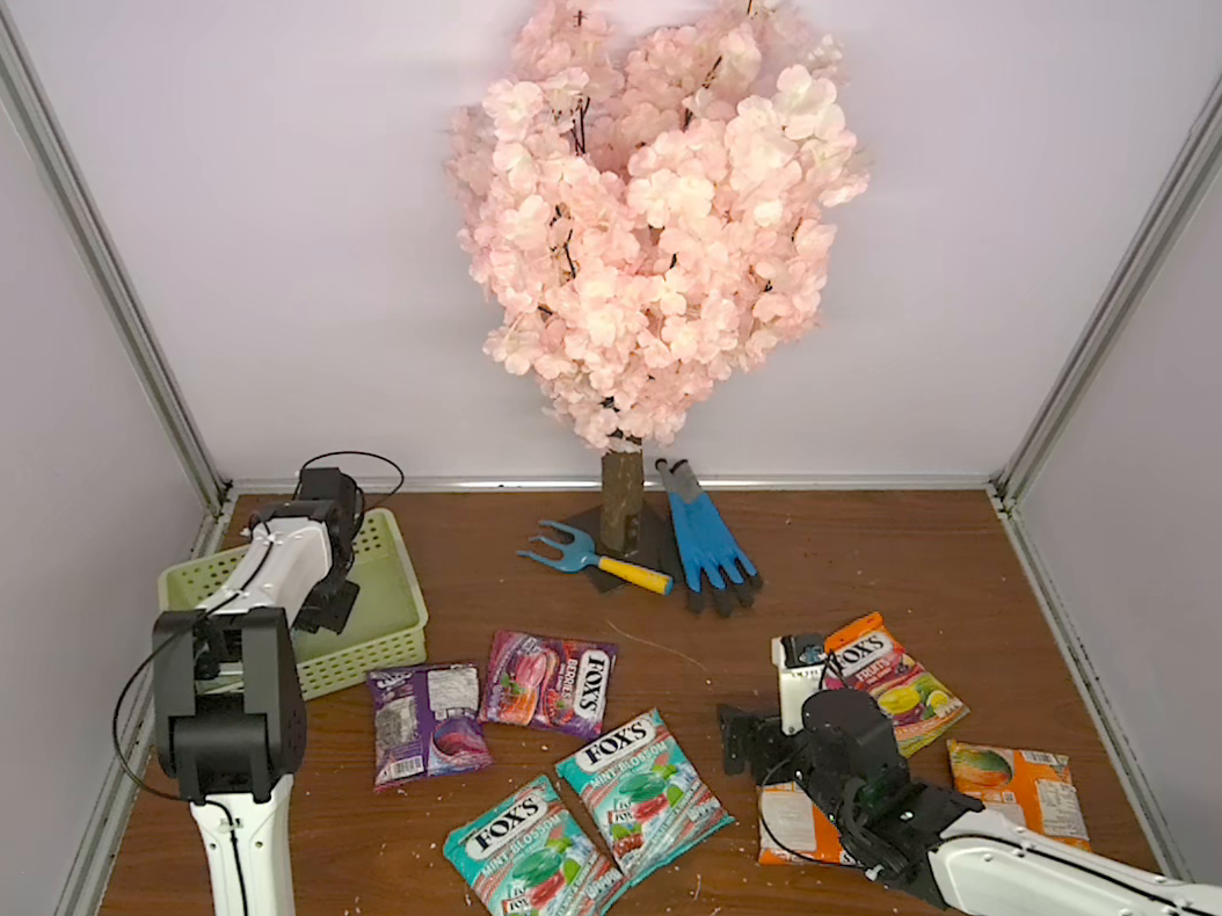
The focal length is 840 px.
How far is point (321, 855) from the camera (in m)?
0.894
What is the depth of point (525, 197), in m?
0.630
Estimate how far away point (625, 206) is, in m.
0.670
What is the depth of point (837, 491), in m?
1.236
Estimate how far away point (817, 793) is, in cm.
72.0
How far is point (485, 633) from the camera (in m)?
1.064
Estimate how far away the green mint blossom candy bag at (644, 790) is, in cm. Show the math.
Real size ≈ 14.5 cm
Opposite edges: (611, 731), (678, 850)
Size in the image = √((678 − 611)² + (850 − 731)²) = 137 px
Distance from the camera = focal length × real size / size in the image = 840 × 14.5 / 137 = 88.9 cm
